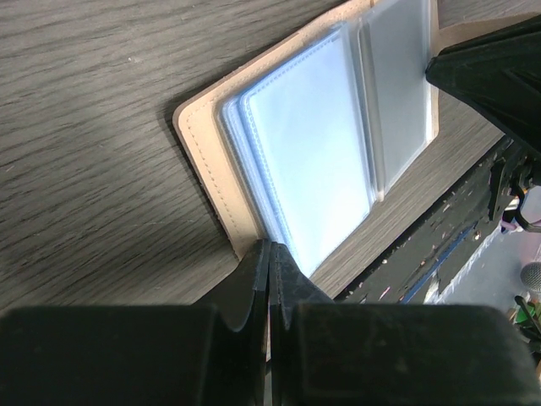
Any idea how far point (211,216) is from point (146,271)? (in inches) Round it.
about 1 inch
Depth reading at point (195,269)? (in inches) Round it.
about 5 inches
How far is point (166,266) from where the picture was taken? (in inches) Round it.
about 5 inches
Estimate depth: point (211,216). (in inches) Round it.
about 5 inches
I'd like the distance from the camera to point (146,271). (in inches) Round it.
about 5 inches
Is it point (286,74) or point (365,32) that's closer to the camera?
point (286,74)
